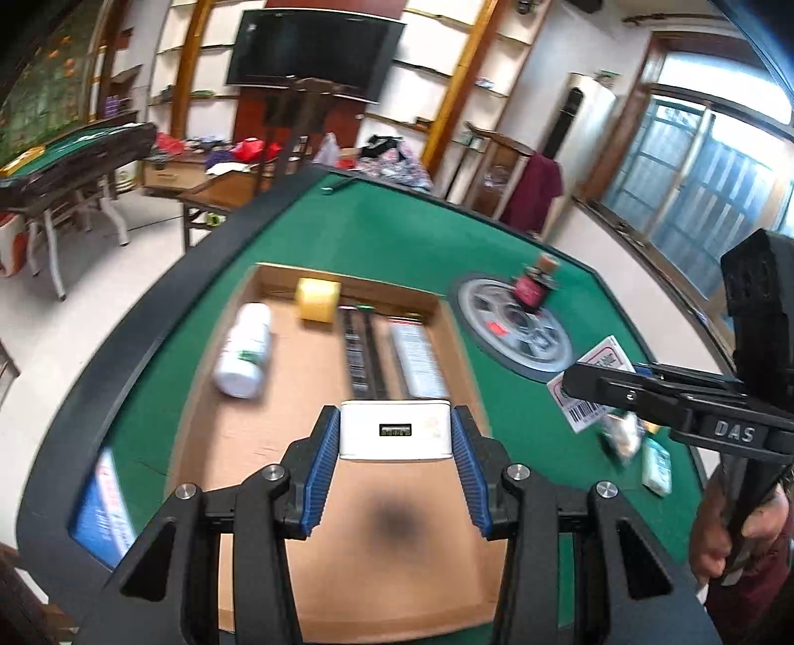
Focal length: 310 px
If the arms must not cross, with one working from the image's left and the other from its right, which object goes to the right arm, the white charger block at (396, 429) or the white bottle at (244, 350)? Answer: The white charger block.
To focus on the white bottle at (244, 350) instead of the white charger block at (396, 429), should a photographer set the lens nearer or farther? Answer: Farther.
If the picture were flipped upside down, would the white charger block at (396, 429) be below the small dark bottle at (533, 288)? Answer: No.
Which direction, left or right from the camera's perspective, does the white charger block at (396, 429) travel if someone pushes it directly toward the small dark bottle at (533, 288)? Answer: Right.
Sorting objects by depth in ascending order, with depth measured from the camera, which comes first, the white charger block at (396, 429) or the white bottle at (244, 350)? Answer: The white charger block.
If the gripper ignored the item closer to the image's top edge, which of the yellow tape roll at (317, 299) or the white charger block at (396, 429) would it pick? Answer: The white charger block.
